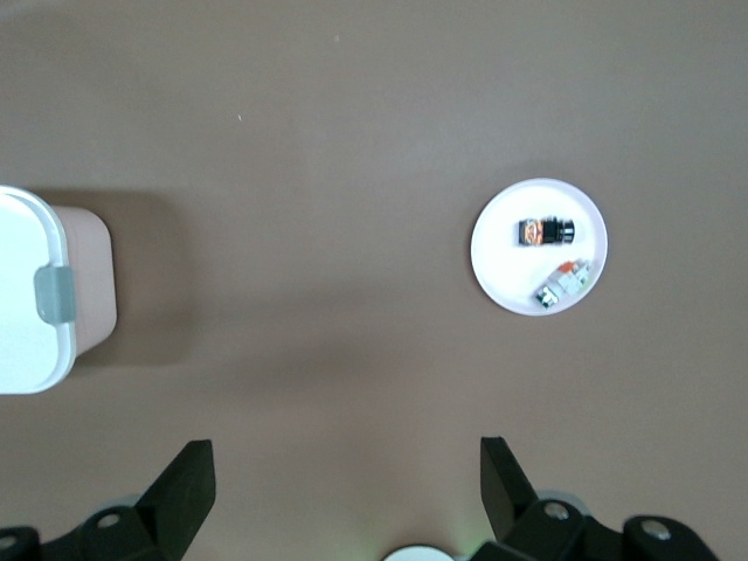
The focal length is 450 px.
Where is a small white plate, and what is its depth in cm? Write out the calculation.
Position in the image: (501, 263)
Endpoints: (470, 247), (607, 247)
Apparent span = 607 - 470 = 137 px
Real span ≈ 18.8 cm
Depth = focal length · real span / apparent span = 450 · 18.8 / 137 = 61.8 cm
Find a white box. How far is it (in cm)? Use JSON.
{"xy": [26, 269], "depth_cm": 49.2}
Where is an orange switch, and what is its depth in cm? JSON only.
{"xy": [546, 229], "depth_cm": 60.0}
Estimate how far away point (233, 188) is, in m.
0.629
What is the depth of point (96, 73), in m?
0.609
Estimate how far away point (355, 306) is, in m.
0.650
